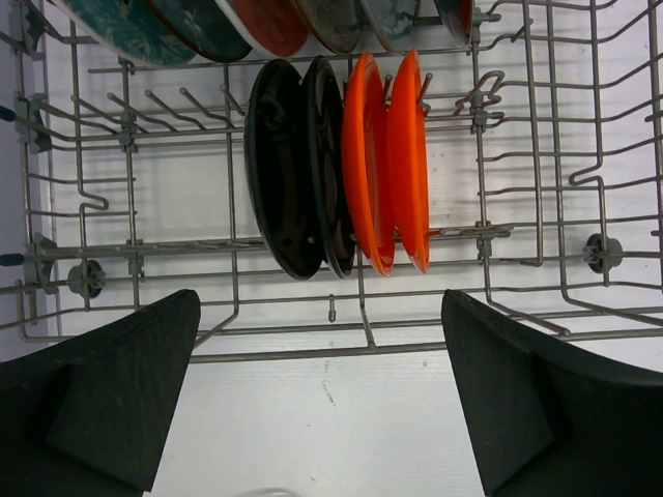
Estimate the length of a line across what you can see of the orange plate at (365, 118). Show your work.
Actual span ≈ 12.0 cm
Edge pixels: (358, 60), (373, 265)
Span in pixels = √((373 - 358)² + (265 - 60)²) = 206 px
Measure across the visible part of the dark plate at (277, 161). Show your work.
Actual span ≈ 12.8 cm
Edge pixels: (266, 65), (294, 276)
Span in pixels = √((294 - 266)² + (276 - 65)²) = 213 px
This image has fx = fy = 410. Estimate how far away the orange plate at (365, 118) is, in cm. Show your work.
Depth = focal length × actual span / span in pixels = 410 × 12.0 / 206 = 23.9 cm
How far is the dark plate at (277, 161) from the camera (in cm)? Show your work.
Depth = focal length × actual span / span in pixels = 410 × 12.8 / 213 = 24.6 cm
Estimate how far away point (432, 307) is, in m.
0.385
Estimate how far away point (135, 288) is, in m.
0.355
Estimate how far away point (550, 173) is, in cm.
37.8
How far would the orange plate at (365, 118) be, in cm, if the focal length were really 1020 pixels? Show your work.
Depth = focal length × actual span / span in pixels = 1020 × 12.0 / 206 = 59.4 cm
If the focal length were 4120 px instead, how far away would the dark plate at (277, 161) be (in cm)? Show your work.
Depth = focal length × actual span / span in pixels = 4120 × 12.8 / 213 = 247.6 cm
